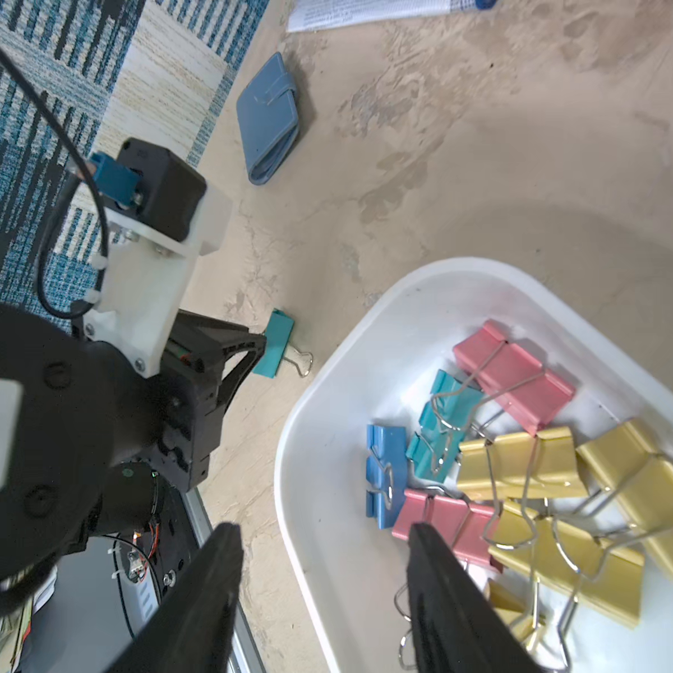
left or right from the gripper to the yellow clip at (x=556, y=478):
right
fingers to the pink clip at (x=496, y=360) forward along the gripper's axis:
10 centimetres
camera range to the yellow clip at (x=556, y=478):
16 centimetres
the teal binder clip at (x=436, y=445) forward separation from the fingertips along the gripper's pointing direction:
9 centimetres
L/R offset from the fingertips to the pink clip at (x=496, y=360):
right by 9 centimetres
